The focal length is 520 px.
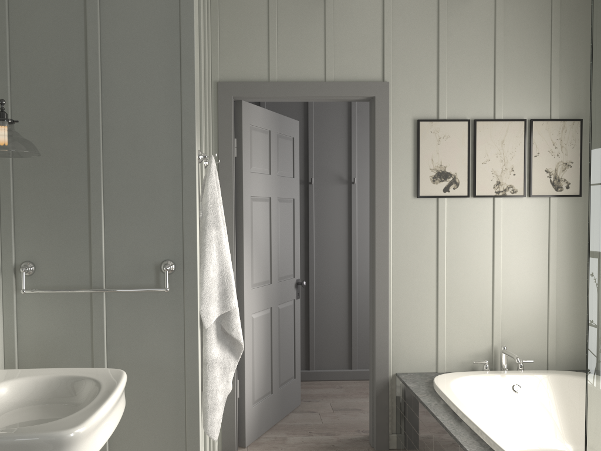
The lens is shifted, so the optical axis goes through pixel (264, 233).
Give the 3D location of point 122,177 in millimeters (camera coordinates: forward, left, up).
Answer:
(2024, 551, 218)

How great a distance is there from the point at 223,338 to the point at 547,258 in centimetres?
210

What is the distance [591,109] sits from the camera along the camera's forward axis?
4.59 ft

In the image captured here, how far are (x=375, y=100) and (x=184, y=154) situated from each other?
1.48 meters

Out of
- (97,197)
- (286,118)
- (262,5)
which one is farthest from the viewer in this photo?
(286,118)

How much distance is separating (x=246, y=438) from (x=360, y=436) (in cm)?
74

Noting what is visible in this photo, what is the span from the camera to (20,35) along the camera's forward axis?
6.54ft

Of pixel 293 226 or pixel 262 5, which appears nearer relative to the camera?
pixel 262 5

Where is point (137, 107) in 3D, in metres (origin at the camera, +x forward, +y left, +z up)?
(2.02, 0.49, 0.49)

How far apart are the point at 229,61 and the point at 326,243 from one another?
6.23ft

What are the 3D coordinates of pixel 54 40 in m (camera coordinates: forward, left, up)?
(2.00, 0.81, 0.74)

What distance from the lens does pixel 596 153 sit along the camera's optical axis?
139 centimetres

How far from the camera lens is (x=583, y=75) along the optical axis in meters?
3.09

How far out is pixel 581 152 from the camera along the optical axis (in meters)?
3.09

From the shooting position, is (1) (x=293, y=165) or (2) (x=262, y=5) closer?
(2) (x=262, y=5)

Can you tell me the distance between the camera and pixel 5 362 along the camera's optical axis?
6.65 feet

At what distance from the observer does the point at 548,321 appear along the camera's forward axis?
10.3 feet

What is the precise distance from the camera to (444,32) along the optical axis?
10.0ft

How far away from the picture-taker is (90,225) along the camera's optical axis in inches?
79.9

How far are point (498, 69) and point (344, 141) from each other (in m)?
1.50

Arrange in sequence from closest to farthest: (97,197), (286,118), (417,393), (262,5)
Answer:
(97,197) → (417,393) → (262,5) → (286,118)

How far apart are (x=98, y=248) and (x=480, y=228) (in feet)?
7.32

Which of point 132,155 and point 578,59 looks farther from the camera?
point 578,59
